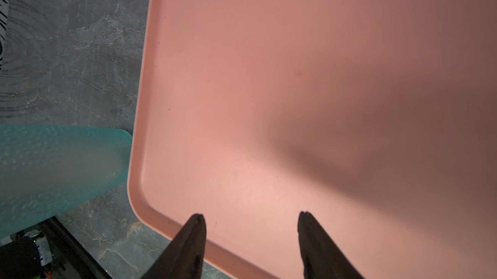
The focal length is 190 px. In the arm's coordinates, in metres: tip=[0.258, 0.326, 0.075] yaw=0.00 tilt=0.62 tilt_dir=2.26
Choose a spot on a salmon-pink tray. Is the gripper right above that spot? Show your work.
Salmon-pink tray: at (331, 89)
Spot straight below the gripper: (279, 182)
Gap right in the image ~ 0.039 m
Gap up in the image ~ 0.069 m
Image right, in the arm's axes = (cos(yaw), sin(yaw)) = (cos(0.00), sin(0.00)) = (1.000, 0.000)
Image up, in the arm's axes = (-sin(yaw), cos(yaw)) = (0.000, 1.000)
Move = gap right * image right + gap up * image up = 0.039 * (1.000, 0.000) + 0.069 * (0.000, 1.000) = (0.039, 0.069) m
Target = tip + move = (0.258, 0.326) + (0.039, 0.069) = (0.297, 0.395) m
Length of the move = sqrt(0.039**2 + 0.069**2) = 0.079 m
Lined up (within 0.02 m)? 0.079 >= 0.02, so no
